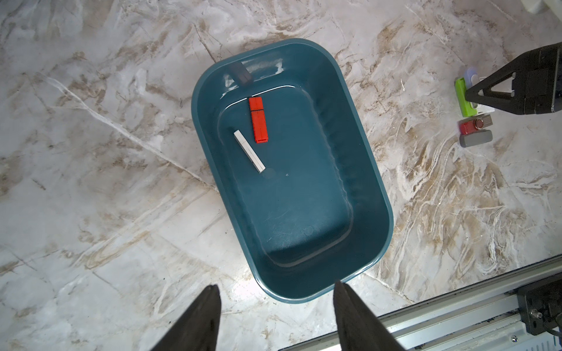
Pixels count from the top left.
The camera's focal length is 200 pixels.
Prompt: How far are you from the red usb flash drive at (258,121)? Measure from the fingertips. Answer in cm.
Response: Roughly 19.7 cm.

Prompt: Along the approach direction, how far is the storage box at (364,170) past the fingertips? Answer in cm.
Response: Roughly 14.6 cm.

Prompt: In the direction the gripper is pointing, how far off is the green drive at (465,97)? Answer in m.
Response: About 0.263 m, forward only.

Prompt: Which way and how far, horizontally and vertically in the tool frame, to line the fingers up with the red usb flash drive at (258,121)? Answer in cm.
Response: It's 2.5 cm to the left and 3.7 cm up in the gripper's frame.

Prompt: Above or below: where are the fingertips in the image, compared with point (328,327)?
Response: The fingertips appear above point (328,327) in the image.

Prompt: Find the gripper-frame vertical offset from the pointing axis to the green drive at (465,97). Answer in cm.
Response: The up/down move of the end effector in its own frame that lines it up with the green drive at (465,97) is 5.8 cm up.

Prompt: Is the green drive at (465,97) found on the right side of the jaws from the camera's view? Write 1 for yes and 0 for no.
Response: 1

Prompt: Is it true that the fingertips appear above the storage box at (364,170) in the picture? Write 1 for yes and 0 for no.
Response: 0.

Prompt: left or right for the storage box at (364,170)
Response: Going by the photo, right.

